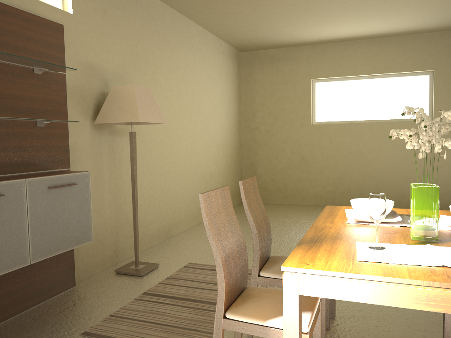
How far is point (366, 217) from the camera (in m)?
2.208
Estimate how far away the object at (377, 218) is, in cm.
164.7
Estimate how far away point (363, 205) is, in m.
2.171
